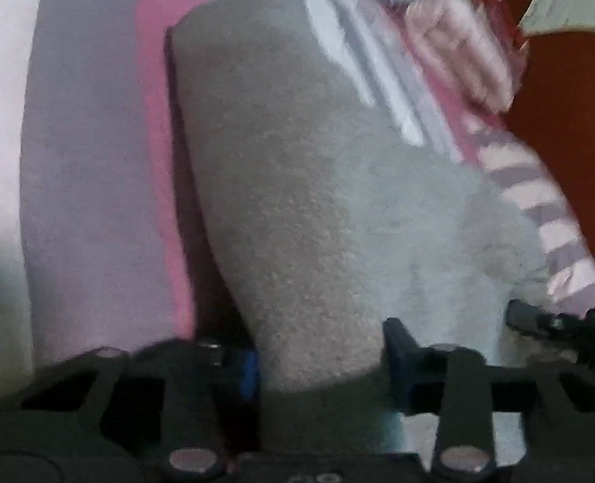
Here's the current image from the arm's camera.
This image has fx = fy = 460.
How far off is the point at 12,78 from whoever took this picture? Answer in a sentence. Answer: In this image, the depth of the point at 12,78 is roughly 9.4 cm.
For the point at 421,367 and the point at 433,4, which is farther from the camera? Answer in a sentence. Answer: Comparing the point at 433,4 and the point at 421,367, the more distant object is the point at 433,4.
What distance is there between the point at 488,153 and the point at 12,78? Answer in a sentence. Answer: The real-world distance between the point at 488,153 and the point at 12,78 is approximately 94.5 cm.
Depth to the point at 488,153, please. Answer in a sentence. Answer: From the lens, the point at 488,153 is about 89.9 cm away.
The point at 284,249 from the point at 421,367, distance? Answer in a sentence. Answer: distance from the point at 284,249 to the point at 421,367 is roughly 4.6 cm
